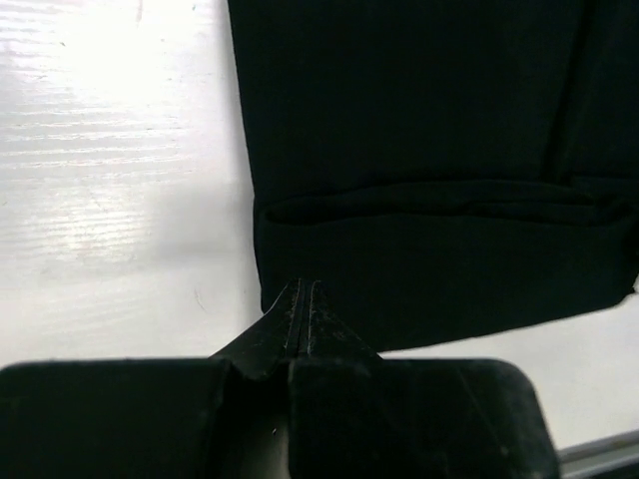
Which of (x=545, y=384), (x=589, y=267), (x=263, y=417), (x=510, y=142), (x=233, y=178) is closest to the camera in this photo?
(x=263, y=417)

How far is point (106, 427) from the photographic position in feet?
0.100

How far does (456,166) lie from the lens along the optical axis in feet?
0.596

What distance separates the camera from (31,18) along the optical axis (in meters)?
0.125

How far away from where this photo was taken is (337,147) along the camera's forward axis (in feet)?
0.539

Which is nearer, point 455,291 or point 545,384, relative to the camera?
point 455,291

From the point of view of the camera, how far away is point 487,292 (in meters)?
0.213

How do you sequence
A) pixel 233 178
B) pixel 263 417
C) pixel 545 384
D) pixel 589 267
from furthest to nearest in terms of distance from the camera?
pixel 545 384
pixel 589 267
pixel 233 178
pixel 263 417

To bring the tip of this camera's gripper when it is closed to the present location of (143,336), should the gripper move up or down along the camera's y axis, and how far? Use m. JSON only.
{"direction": "down", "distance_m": 0.027}

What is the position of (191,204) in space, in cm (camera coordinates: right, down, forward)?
(-5.4, -1.7, 16.2)

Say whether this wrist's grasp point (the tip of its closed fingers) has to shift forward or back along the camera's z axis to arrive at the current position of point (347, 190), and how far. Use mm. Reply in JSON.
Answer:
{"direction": "forward", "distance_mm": 24}

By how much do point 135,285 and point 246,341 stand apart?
4.19 inches

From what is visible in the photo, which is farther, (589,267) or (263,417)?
(589,267)

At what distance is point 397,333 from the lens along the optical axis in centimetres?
20.9

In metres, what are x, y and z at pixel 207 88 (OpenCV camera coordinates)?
(-0.043, -0.059, 0.146)

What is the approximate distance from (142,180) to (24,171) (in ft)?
0.132

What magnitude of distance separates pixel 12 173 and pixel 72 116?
0.102ft

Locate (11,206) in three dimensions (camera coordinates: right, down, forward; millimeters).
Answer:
(-117, -15, 146)

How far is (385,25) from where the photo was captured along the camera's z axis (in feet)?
0.492

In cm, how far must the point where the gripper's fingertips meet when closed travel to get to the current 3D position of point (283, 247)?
3.0

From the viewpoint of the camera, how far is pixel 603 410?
1.011 ft

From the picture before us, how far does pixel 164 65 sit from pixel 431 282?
0.504 feet

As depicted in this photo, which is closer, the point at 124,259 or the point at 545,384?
the point at 124,259

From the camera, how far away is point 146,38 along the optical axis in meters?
0.134

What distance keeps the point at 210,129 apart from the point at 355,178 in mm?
64

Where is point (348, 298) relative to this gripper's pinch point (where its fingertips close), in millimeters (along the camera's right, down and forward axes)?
(19, 10, 44)

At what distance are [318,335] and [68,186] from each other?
12.0 cm
